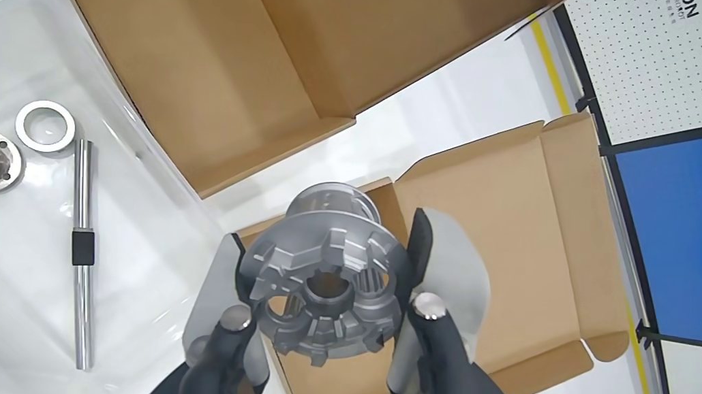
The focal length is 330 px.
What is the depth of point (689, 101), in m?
1.404
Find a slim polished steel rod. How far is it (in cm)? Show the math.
Location: (82, 263)
Endpoints: (83, 139), (83, 369)
Apparent size = 369 − 139 = 230 px
Physical size ≈ 22.6 cm
Distance from the camera = focal length × physical size / apparent size = 330 × 22.6 / 230 = 32.4 cm
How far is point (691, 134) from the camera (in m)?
1.461
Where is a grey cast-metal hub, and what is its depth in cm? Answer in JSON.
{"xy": [322, 282], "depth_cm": 11.2}
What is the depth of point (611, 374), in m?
1.836
